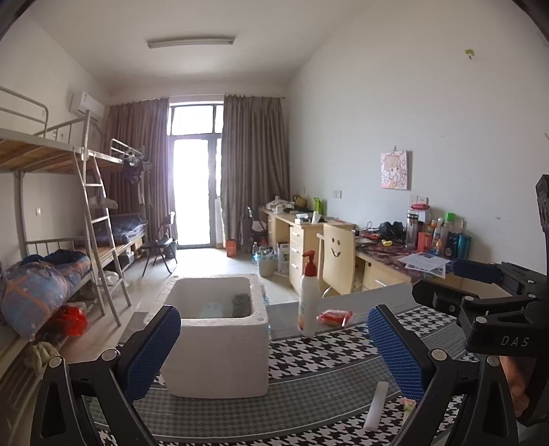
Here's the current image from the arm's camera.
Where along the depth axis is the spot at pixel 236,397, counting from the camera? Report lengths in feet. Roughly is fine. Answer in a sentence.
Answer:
The camera depth at the spot at pixel 236,397 is 1 foot.
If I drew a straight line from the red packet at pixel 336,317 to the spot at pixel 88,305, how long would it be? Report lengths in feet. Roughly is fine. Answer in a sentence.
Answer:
As the crow flies, the red packet at pixel 336,317 to the spot at pixel 88,305 is 7 feet.
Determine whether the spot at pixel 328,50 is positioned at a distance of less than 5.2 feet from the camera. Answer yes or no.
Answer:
No
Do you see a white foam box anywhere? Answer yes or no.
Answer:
Yes
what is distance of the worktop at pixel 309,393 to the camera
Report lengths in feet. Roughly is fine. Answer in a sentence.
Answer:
From the viewpoint of this photo, the worktop at pixel 309,393 is 1 foot away.
